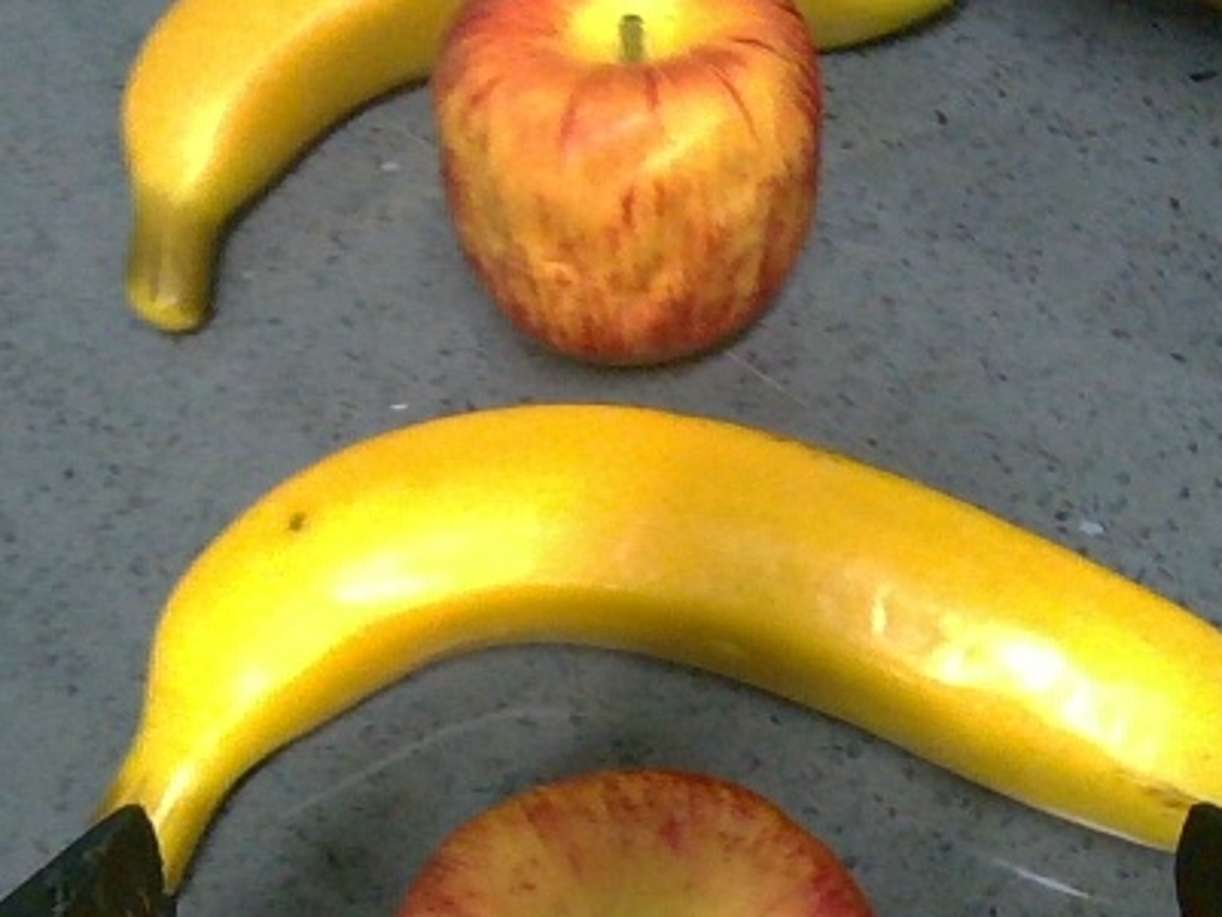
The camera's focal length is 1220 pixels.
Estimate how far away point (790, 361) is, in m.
0.24
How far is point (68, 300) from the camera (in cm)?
27.0
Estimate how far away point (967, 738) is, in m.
0.18
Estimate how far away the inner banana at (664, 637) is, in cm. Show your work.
Actual size ≈ 16.2 cm
Endpoints: (153, 650), (1210, 625)
Size in the image = √((1210 − 153)² + (650 − 625)²) = 1057 px
Depth = focal length × actual size / size in the image = 1220 × 16.2 / 1057 = 18.7 cm
